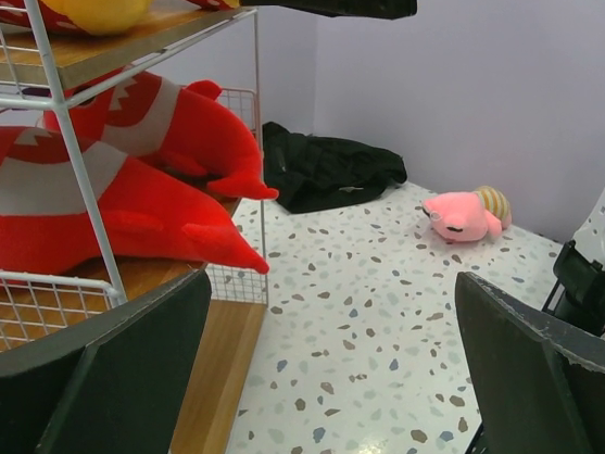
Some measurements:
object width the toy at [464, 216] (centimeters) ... 9.0
